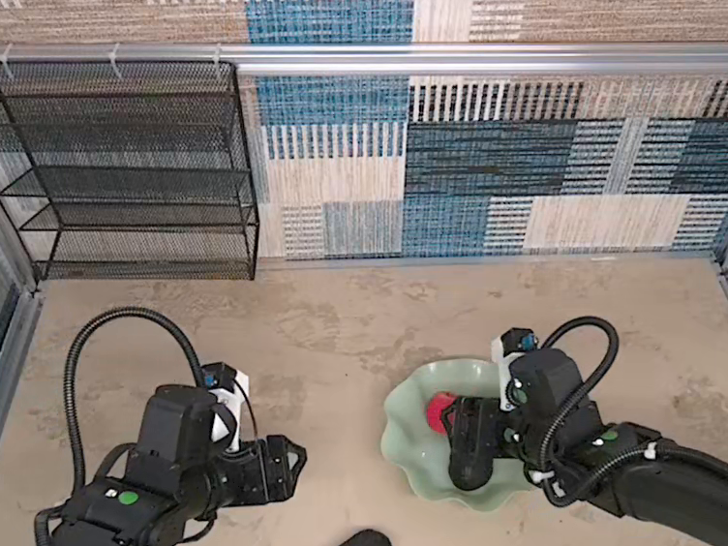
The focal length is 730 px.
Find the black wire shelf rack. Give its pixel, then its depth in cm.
(103, 170), 112.2 cm
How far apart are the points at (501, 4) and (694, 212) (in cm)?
51.8
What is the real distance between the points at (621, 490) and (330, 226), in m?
0.714
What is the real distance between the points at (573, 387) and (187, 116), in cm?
67.5
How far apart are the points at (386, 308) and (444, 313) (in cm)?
9.3
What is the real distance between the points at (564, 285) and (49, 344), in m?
0.827
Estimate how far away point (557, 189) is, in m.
1.180
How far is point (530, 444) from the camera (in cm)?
76.2
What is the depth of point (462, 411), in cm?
82.8
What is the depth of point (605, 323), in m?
0.764
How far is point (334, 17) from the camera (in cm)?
94.6
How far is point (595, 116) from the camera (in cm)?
107.5
